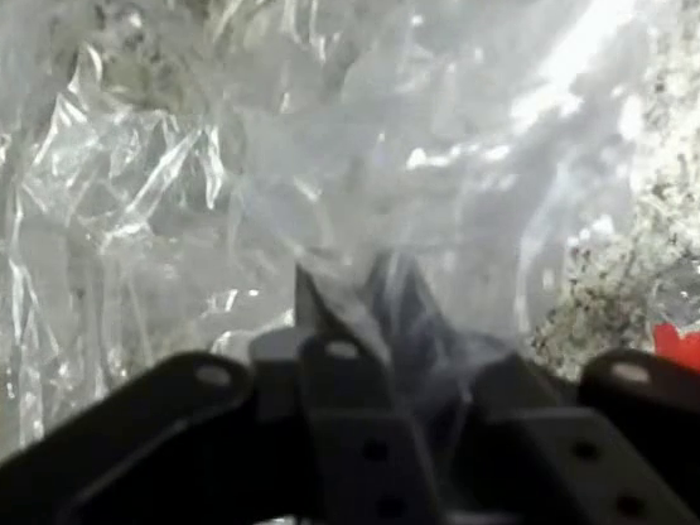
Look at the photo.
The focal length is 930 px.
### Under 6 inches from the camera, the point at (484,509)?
Yes.

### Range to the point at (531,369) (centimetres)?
About 13.2 centimetres.

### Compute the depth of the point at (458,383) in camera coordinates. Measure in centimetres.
12.8 centimetres or so.

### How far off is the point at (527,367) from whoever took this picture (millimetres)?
Close to 132 millimetres.

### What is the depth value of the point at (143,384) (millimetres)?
The depth is 117 millimetres.

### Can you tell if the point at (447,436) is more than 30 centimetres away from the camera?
No.

